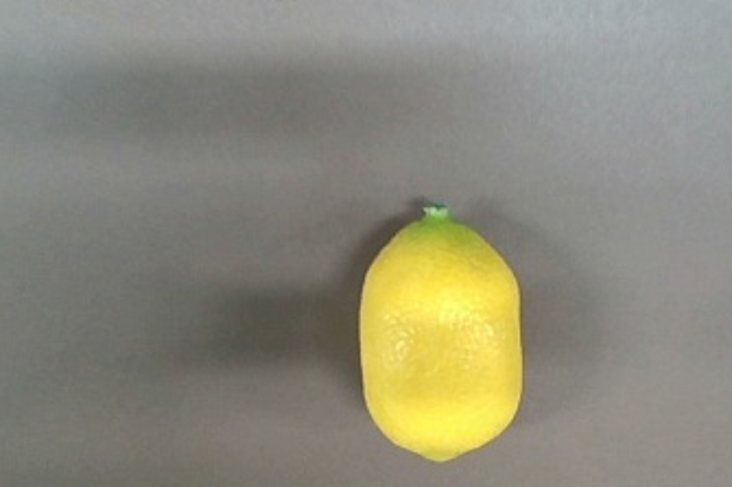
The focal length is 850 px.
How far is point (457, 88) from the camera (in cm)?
31.9
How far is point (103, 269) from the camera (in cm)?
33.2
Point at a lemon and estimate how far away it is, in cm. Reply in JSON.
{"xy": [438, 315], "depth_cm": 28.0}
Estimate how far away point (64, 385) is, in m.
0.34
